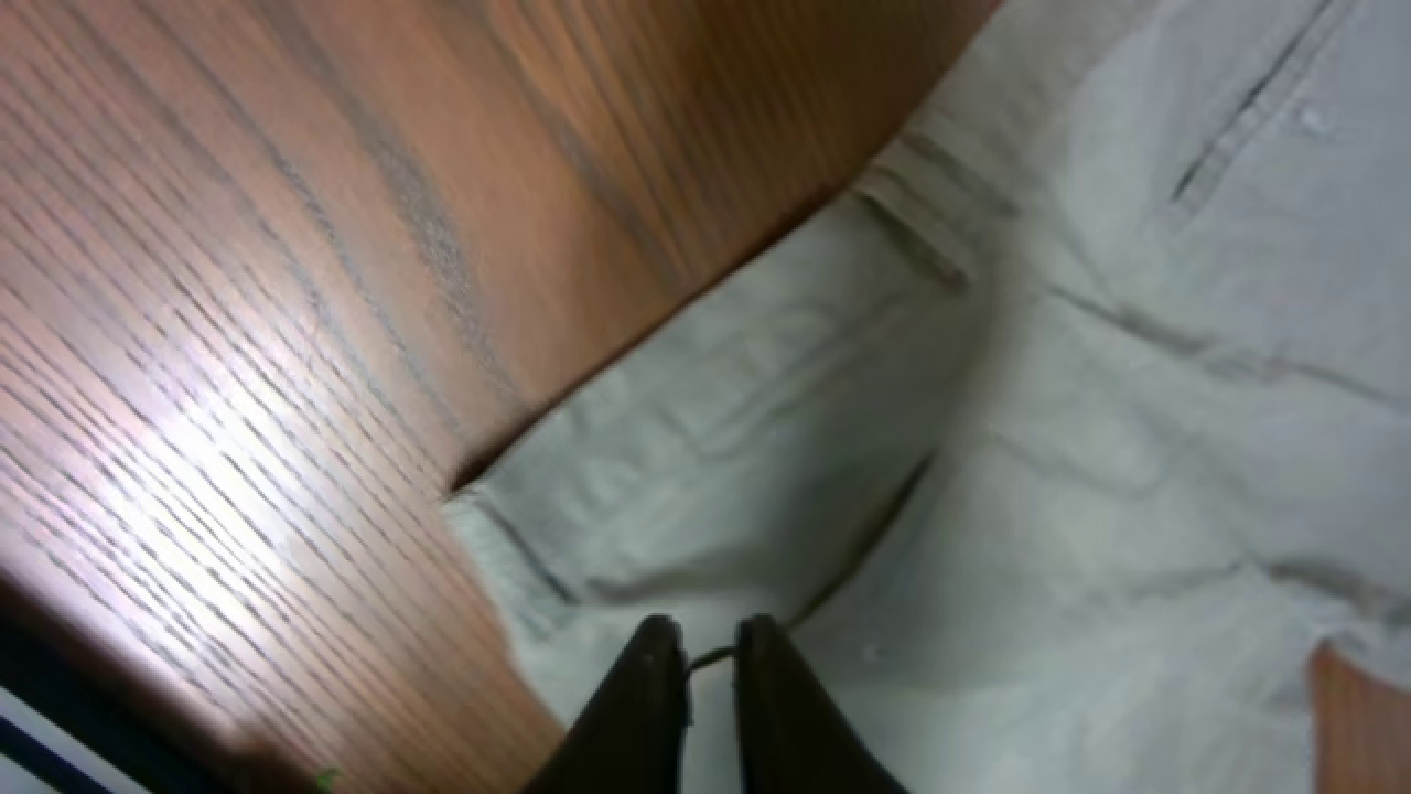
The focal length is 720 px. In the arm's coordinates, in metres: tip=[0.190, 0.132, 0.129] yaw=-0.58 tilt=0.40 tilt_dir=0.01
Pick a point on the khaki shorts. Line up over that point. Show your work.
Khaki shorts: pixel (1037, 444)
Where the gripper would land: (557, 402)
Gap right in the picture ≈ 0.193 m
Gap up in the picture ≈ -0.030 m
Picture right, in the arm's axes = (cos(yaw), sin(yaw)) = (cos(-0.58), sin(-0.58)) = (0.836, -0.548)
Picture up, in the arm's axes = (-sin(yaw), cos(yaw)) = (0.548, 0.836)
Move = gap right × picture right + gap up × picture up = 0.193 × (0.836, -0.548) + (-0.030) × (0.548, 0.836) = (0.145, -0.131) m
Target = tip + move = (0.190, 0.132) + (0.145, -0.131) = (0.335, 0.001) m
Length of the move = √(0.145² + (-0.131)²) = 0.195 m
Lined up before moving (within 0.02 m)? 0.195 ≥ 0.02, so no
